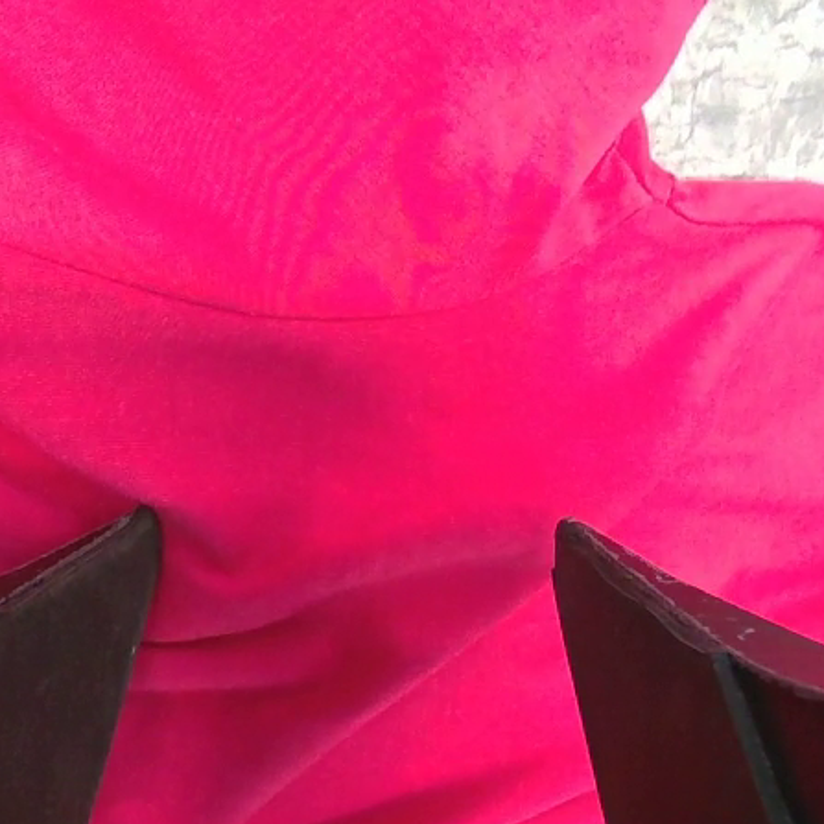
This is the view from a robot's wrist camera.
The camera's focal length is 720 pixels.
Q: Measure the gap from the fingertips to the magenta cloth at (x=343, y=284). Give it in centimeters.
A: 5.2
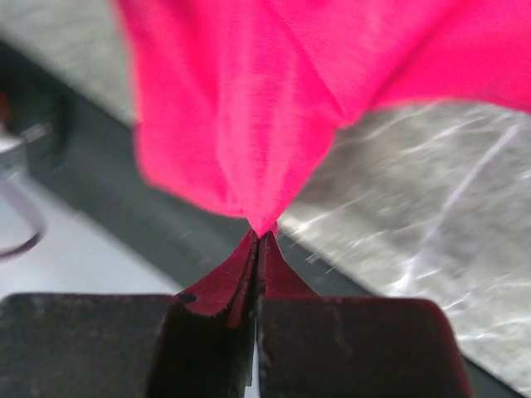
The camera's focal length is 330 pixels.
Q: Measure the gap from the fingertips to the magenta cloth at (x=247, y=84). Give it in centimeters.
A: 7.2
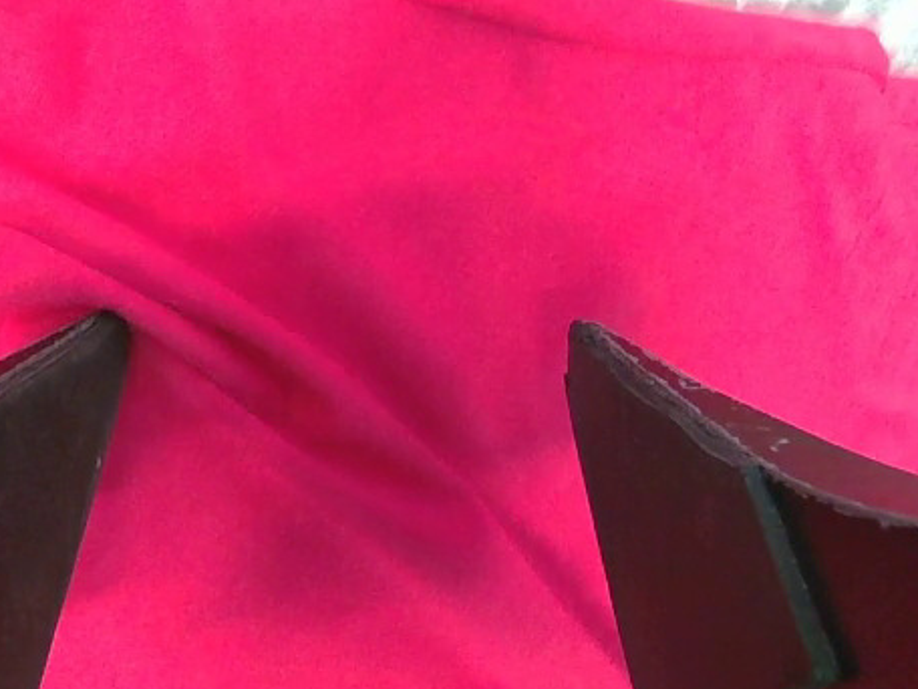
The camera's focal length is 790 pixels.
Q: Measure the gap from the fingertips to the cloth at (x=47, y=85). Give it in centimeters.
A: 7.0
